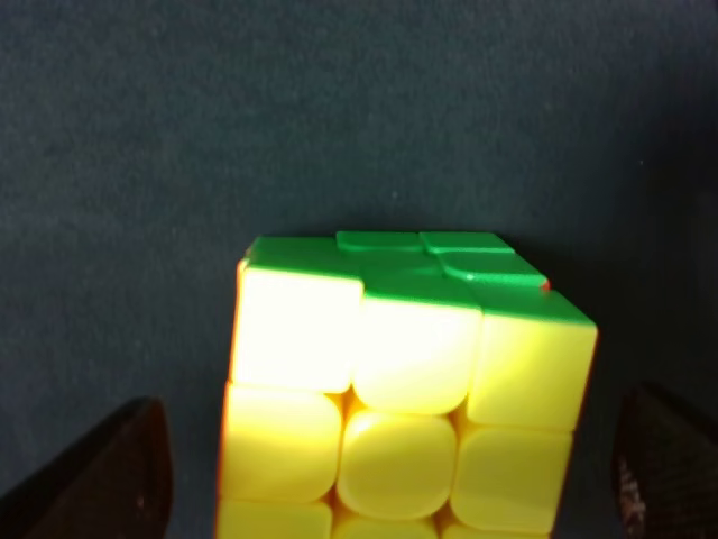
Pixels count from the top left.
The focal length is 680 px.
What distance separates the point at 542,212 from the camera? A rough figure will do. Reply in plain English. The distance from the camera to the point at 542,212 comes out to 167 mm.
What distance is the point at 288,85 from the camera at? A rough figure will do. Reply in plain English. The distance between the lens and the point at 288,85 is 156 mm.
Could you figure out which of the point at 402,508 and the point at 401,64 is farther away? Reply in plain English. In terms of distance to the camera, between the point at 402,508 and the point at 401,64 the larger belongs to the point at 401,64.
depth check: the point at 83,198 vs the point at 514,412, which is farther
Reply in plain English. Comparing the point at 83,198 with the point at 514,412, the object at greater depth is the point at 83,198.
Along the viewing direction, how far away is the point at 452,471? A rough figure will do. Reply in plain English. The point at 452,471 is at a depth of 114 mm.
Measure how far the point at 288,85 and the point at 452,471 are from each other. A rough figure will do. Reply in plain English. The distance of the point at 288,85 from the point at 452,471 is about 92 mm.
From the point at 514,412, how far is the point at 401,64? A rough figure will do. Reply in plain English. A straight line from the point at 514,412 to the point at 401,64 would be 85 mm long.
